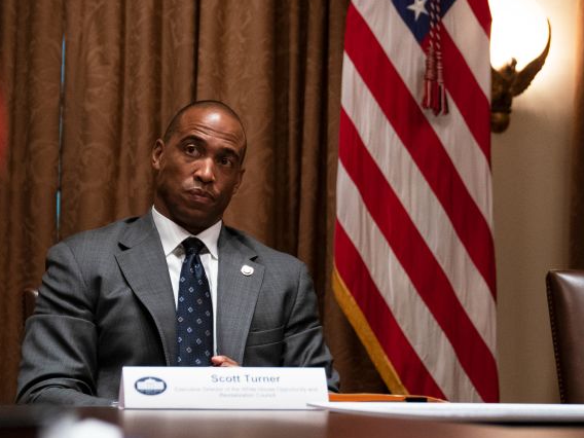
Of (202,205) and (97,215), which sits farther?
(97,215)

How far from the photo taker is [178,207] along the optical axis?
3.51 m

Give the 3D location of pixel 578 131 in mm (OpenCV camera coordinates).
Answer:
(1140, -350, 4625)

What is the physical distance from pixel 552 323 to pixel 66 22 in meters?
2.22

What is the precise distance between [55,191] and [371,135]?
120 centimetres

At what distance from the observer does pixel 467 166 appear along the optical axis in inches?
165

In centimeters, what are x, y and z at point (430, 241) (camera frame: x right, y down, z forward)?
(49, 8, 415)

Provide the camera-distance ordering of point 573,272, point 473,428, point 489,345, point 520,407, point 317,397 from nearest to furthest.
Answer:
point 473,428 → point 520,407 → point 317,397 → point 573,272 → point 489,345

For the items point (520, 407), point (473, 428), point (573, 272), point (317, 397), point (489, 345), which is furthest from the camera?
point (489, 345)

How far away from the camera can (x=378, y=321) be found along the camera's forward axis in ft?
13.5

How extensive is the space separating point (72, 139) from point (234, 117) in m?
0.95

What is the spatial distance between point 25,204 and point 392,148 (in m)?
1.37

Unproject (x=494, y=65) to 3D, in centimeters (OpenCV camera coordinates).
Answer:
(81, -62, 467)

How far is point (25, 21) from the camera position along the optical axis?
4.41 m

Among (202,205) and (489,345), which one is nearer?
(202,205)

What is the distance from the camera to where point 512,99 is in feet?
15.4

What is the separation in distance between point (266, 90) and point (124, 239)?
48.9 inches

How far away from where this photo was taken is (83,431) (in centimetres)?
89

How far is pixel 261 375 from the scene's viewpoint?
79.6 inches

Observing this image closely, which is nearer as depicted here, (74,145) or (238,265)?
(238,265)

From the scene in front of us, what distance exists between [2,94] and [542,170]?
7.07ft

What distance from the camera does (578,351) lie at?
127 inches

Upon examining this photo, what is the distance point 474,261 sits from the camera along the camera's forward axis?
421cm
